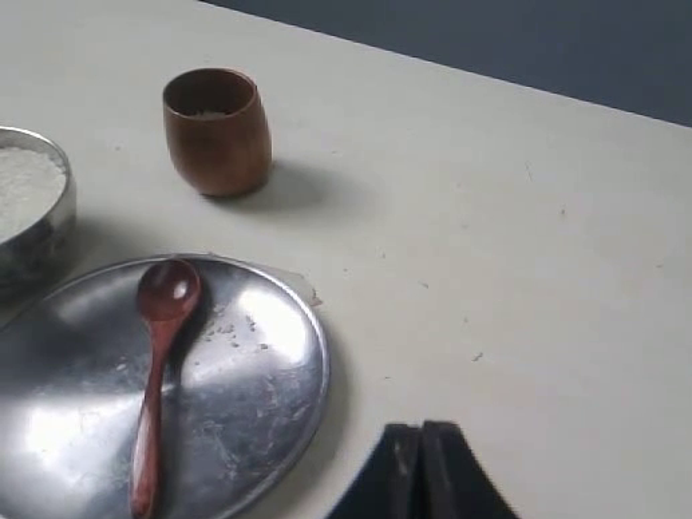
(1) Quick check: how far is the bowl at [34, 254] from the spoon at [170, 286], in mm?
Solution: ~79 mm
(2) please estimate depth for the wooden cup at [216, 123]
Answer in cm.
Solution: Close to 45 cm.
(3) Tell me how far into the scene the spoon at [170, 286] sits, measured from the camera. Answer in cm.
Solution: Its depth is about 43 cm.
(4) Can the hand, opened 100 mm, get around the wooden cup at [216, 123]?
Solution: yes
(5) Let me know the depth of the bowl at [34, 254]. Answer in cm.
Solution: 40 cm, roughly.
